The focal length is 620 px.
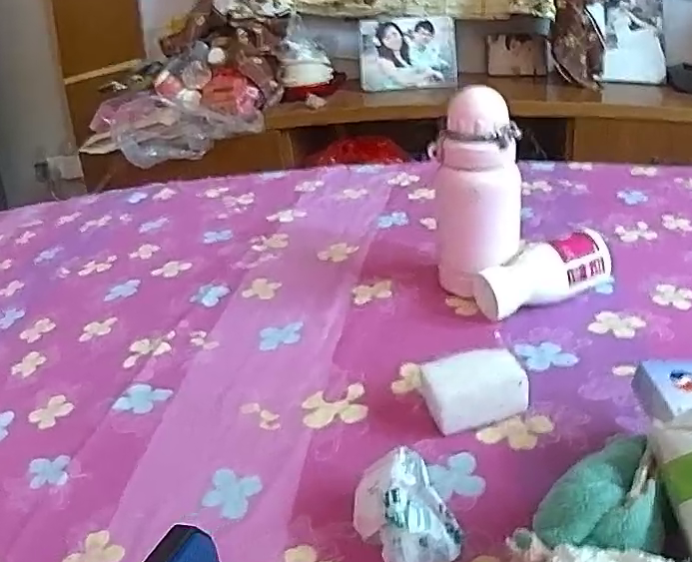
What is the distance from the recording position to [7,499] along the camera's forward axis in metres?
0.36

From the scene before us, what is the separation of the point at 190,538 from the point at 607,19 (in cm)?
171.4

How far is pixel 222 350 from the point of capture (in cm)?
48.0

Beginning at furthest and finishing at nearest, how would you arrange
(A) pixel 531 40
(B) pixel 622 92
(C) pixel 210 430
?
1. (A) pixel 531 40
2. (B) pixel 622 92
3. (C) pixel 210 430

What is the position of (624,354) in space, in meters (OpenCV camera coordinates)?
(0.197, 0.050, 0.404)

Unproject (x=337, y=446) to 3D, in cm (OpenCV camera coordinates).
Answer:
(-0.7, 9.9, 36.5)

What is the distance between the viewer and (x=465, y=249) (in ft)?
1.57

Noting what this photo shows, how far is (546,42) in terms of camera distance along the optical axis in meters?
1.57

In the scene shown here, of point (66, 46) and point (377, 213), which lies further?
point (66, 46)

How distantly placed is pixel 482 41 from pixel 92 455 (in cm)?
157.1

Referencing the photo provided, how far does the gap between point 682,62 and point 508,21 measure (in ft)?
1.73

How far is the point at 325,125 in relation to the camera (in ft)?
5.19

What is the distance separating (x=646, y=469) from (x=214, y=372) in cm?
31.6

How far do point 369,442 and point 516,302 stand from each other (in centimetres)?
16.8

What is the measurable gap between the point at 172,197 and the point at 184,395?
50.0 cm

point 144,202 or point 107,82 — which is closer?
point 144,202

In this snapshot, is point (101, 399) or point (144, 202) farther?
point (144, 202)

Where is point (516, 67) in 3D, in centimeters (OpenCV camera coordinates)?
(45.3, -61.6, 162.7)

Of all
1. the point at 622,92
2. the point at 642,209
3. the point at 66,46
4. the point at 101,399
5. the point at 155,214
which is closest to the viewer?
the point at 101,399

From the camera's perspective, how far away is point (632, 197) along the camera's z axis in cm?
67.4

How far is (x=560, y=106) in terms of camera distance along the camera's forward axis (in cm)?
138.1

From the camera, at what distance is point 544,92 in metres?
1.47

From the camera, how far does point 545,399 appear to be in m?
0.37
